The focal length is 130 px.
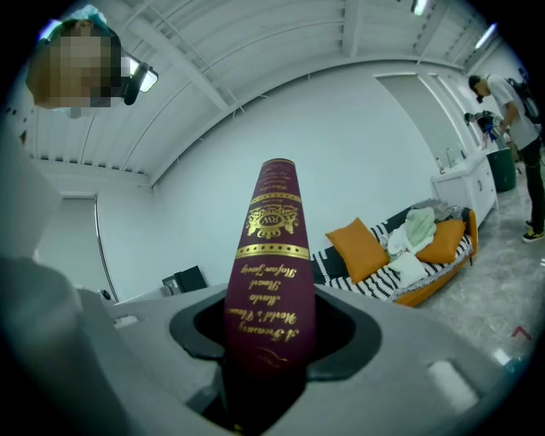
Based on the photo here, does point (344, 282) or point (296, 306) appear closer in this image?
point (296, 306)

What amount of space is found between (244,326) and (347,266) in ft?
3.523

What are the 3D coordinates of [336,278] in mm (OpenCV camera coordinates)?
(580, 555, 1050)

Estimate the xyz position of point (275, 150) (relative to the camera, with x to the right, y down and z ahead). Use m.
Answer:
(0.021, -0.718, 1.281)

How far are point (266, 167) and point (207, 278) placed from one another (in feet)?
6.273

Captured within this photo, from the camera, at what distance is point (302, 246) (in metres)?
0.096

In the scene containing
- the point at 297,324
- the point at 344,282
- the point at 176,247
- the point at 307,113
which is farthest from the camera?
the point at 176,247

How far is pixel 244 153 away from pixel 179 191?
1.145 metres

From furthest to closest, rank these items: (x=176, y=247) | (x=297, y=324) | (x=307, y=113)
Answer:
(x=176, y=247), (x=307, y=113), (x=297, y=324)

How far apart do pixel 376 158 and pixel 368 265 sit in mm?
1025

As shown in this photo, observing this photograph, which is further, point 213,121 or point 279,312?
point 213,121

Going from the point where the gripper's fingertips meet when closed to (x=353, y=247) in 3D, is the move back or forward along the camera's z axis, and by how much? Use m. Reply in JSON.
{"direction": "forward", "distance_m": 0.826}

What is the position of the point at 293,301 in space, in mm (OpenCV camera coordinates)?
(12, 49, 67)

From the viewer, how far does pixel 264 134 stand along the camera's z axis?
4.275 ft

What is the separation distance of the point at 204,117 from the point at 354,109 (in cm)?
178.1

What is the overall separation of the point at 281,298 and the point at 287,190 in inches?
3.69

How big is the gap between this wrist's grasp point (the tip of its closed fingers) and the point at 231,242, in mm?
1451

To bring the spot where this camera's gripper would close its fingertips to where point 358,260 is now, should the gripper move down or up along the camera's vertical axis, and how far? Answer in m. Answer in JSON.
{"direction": "down", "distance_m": 0.273}

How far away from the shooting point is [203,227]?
5.062 feet

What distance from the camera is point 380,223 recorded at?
1031 millimetres

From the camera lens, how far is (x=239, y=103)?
1.215 m

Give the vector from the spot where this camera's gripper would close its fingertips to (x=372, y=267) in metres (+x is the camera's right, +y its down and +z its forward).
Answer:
(0.740, 0.320, 0.675)

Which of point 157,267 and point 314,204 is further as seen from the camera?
point 157,267

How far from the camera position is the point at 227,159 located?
1425mm

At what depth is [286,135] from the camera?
1243mm

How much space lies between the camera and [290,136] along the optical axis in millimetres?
1232

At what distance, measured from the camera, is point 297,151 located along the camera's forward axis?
1224mm
